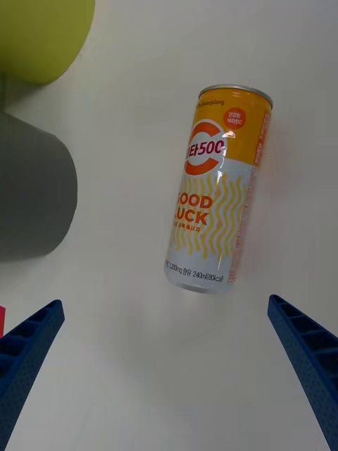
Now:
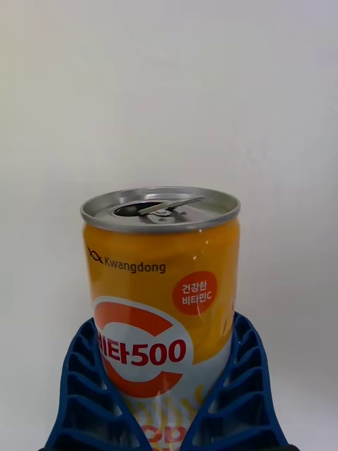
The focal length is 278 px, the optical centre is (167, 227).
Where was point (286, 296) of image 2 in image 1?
out of view
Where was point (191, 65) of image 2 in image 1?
out of view
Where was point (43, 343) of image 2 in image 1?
[124, 253]
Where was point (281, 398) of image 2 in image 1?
out of view
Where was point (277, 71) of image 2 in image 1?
out of view
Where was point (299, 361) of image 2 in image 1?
out of view
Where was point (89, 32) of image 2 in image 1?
out of view
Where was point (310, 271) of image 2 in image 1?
out of view
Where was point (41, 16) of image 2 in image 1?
out of view
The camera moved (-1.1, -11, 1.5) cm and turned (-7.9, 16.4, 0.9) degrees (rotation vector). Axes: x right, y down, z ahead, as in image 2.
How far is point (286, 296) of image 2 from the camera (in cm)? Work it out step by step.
Same point in image 1: out of view, so can't triangulate
Depth by eye: about 18.9 cm
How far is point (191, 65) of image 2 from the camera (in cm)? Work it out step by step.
Same point in image 1: out of view, so can't triangulate
Depth by eye: about 18.7 cm
